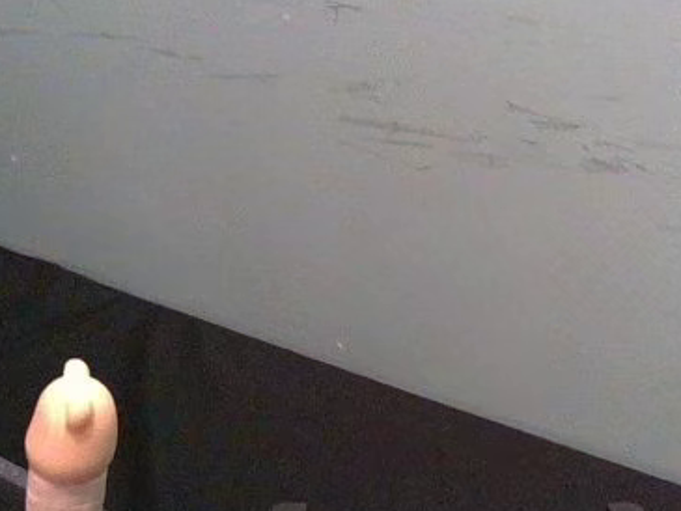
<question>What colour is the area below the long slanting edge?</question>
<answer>It is black.</answer>
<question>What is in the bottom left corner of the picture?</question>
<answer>A peach-coloured, rounded, rubbery-looking object with a small nub on top</answer>
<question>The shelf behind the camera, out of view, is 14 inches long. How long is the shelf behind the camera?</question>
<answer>14 inches</answer>
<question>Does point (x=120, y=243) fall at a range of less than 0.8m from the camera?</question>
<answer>yes</answer>
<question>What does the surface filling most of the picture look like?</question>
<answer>It is a flat grey surface with some dark scuff marks.</answer>
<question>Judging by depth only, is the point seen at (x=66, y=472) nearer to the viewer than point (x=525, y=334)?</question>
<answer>yes</answer>
